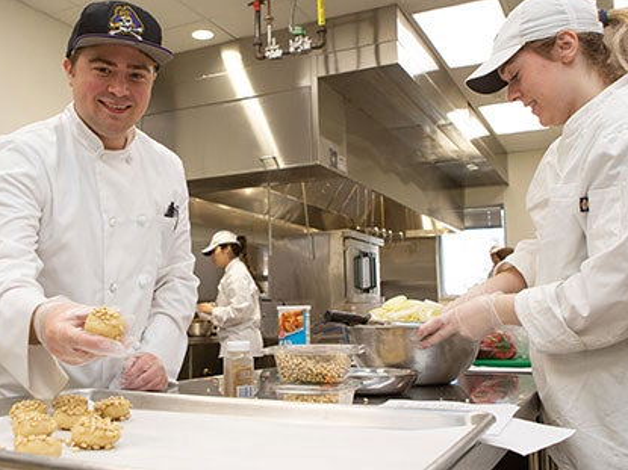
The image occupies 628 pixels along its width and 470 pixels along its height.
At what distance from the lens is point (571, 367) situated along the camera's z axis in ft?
4.00

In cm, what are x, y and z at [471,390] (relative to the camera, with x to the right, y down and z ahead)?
(38, 37, 152)

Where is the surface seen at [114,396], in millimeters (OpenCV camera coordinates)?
(-364, 295, 1107)

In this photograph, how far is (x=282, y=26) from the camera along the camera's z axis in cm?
472

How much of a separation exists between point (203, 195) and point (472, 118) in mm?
2831

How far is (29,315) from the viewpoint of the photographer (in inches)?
41.3

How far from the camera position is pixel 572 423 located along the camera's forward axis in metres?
1.19

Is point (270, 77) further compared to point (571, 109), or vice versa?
point (270, 77)

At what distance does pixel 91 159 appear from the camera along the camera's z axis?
4.90 ft

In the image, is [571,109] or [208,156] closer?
[571,109]

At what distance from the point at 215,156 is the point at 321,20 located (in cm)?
134

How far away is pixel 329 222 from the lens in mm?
6104

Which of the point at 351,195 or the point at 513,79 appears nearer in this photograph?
the point at 513,79

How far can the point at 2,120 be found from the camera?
3.98m

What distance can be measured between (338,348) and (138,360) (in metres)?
0.44

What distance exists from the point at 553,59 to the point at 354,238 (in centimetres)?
464

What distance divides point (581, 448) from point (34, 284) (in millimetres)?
1067

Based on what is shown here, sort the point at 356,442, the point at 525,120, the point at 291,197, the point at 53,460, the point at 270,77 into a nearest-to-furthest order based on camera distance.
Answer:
the point at 53,460, the point at 356,442, the point at 270,77, the point at 291,197, the point at 525,120

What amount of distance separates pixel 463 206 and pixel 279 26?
16.0 feet

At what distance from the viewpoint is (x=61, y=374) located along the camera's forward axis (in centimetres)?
115

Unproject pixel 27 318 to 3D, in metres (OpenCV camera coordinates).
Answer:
(-0.50, 0.15, 1.05)

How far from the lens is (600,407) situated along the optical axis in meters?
1.17

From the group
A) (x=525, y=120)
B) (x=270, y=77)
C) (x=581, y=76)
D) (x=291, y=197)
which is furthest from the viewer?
(x=525, y=120)
